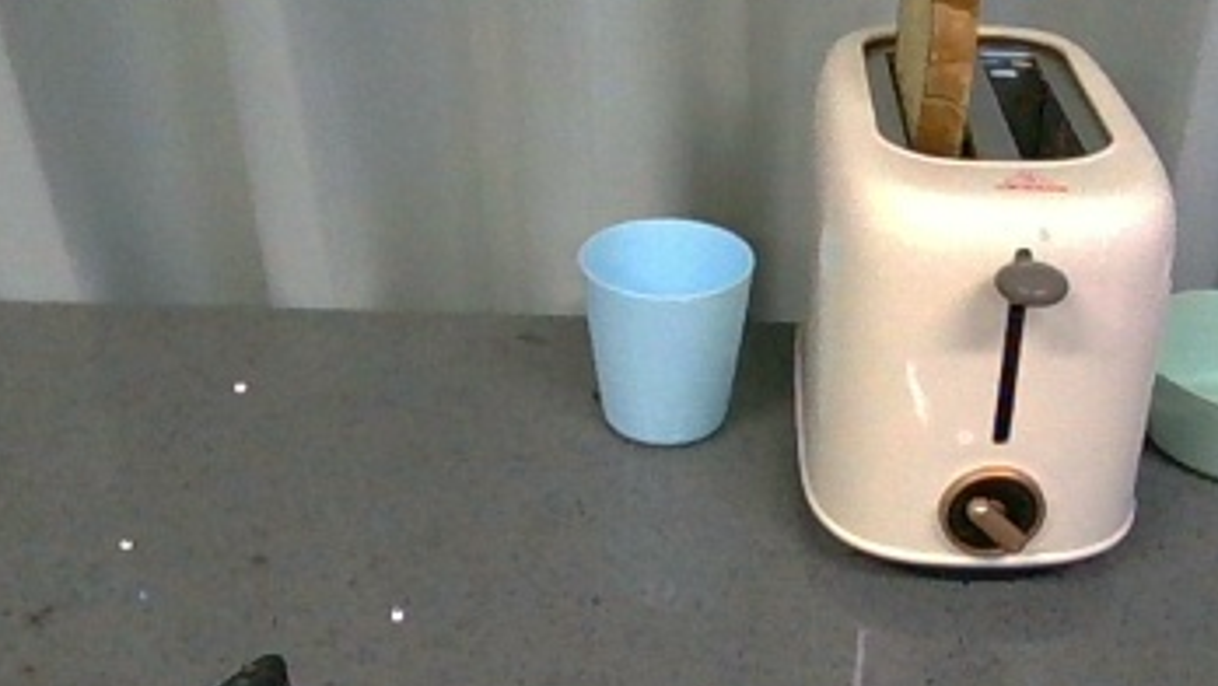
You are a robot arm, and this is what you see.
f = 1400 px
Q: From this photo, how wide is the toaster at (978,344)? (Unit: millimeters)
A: 128 millimeters.
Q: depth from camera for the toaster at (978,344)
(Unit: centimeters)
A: 49.1 centimeters.
